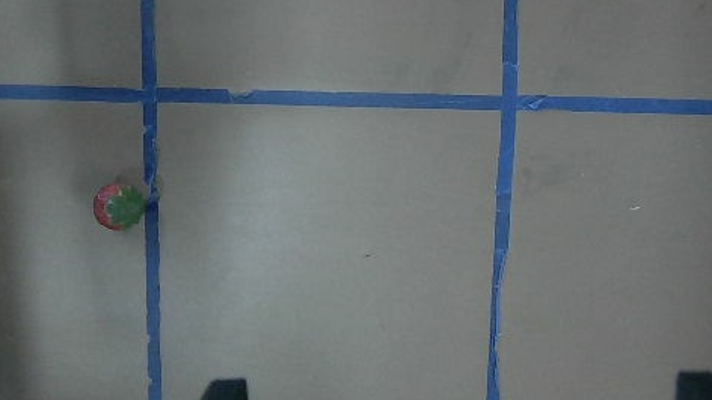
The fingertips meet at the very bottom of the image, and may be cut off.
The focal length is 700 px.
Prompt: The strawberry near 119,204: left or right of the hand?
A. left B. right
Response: A. left

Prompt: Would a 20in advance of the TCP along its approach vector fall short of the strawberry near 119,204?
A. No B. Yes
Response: A. No

